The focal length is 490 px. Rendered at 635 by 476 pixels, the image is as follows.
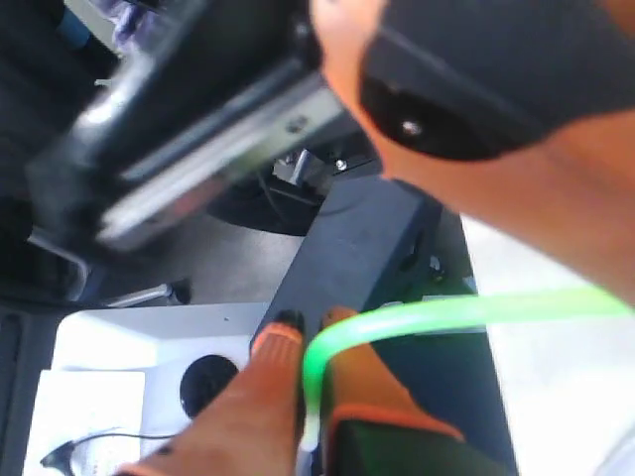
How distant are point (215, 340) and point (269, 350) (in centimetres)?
47.6

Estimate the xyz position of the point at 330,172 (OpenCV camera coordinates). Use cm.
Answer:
(1.4, -4.4, 46.4)

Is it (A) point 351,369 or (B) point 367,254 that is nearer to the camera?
(A) point 351,369

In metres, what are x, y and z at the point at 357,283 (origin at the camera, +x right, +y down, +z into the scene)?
(0.039, 0.061, 0.460)

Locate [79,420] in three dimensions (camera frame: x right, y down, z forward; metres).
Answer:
(-0.228, 0.197, 0.478)

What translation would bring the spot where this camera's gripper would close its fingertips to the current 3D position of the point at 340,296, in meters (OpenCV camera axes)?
(0.025, 0.044, 0.352)

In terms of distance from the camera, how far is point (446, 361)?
542 mm

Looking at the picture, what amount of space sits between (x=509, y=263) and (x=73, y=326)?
0.442m

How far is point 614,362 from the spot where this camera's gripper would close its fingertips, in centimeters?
25.7

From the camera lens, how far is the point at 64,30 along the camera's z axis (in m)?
1.284

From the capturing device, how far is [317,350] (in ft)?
0.302

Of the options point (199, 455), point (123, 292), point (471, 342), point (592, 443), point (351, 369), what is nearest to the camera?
point (199, 455)

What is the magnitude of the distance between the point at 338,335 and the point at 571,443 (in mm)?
277

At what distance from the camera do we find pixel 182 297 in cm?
185.7

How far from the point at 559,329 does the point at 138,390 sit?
39.3cm

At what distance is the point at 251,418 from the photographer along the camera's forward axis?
0.071 m

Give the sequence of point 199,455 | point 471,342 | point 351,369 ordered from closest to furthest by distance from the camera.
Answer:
point 199,455
point 351,369
point 471,342

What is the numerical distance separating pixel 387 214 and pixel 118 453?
33.7cm

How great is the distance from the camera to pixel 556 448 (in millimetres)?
300

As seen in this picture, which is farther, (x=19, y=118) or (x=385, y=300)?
(x=19, y=118)

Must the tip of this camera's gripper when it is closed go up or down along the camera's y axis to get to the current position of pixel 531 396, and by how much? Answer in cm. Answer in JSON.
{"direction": "down", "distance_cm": 8.3}

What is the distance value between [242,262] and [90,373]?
1.254m

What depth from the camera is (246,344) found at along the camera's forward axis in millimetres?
550

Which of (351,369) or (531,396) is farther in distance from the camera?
(531,396)

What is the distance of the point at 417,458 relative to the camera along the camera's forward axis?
61 millimetres

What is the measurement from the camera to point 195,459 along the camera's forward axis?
0.060m

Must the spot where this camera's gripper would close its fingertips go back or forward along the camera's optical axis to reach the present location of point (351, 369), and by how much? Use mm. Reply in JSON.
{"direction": "back", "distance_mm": 34}
